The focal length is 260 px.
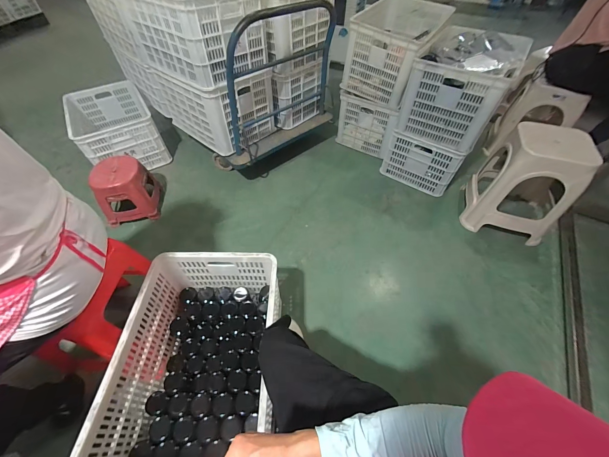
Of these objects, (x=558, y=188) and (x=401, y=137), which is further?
(x=401, y=137)

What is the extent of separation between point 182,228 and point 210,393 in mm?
796

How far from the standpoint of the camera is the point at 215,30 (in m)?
1.016

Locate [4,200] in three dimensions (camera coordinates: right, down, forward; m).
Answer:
(-0.539, -0.050, 0.464)

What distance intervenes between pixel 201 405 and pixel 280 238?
759mm

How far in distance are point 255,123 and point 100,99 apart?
1077mm

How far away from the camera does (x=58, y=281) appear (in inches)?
22.53

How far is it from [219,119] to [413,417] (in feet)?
4.366

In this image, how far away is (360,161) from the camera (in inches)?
64.20

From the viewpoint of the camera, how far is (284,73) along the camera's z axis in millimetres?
1319

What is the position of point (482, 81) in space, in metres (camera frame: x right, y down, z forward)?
(0.713, -0.590, 1.035)

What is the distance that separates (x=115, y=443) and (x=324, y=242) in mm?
1022

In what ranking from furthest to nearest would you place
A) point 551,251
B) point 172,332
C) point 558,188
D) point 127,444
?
point 551,251
point 558,188
point 172,332
point 127,444

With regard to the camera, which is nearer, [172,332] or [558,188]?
[172,332]

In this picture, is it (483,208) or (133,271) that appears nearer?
(133,271)

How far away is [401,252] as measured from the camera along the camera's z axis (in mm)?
1277

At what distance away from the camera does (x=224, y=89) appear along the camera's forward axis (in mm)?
1163

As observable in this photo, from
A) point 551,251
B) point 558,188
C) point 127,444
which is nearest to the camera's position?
point 127,444

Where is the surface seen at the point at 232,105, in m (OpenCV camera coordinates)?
(-0.335, -0.573, 1.206)

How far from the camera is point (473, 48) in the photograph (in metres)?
1.162

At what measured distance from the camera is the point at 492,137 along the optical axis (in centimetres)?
165.6

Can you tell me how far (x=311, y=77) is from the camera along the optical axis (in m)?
1.431

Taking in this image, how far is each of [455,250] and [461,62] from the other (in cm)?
83.1
